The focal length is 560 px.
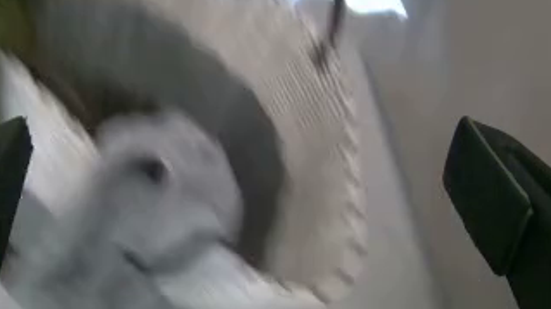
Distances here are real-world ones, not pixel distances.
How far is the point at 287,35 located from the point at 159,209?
30.3 cm

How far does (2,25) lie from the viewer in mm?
377

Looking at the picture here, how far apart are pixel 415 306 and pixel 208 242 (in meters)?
0.722

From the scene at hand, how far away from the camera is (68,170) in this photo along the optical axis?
0.427 meters

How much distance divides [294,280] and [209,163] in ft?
0.705

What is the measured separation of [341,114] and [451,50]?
695 millimetres

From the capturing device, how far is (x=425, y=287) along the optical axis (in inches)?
42.66

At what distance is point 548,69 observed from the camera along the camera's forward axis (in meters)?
1.004

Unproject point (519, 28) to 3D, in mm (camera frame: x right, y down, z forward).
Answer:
(433, -227, 1064)

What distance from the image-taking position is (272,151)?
0.697m

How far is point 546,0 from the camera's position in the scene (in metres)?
1.030

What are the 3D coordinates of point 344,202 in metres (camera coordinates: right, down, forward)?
(0.062, 0.045, 0.530)

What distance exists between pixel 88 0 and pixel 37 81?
1.024ft

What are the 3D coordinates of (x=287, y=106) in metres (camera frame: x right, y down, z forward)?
(0.012, -0.056, 0.656)

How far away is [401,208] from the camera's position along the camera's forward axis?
3.814 feet

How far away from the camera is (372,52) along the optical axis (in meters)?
1.373

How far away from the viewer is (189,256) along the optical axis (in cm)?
42.4
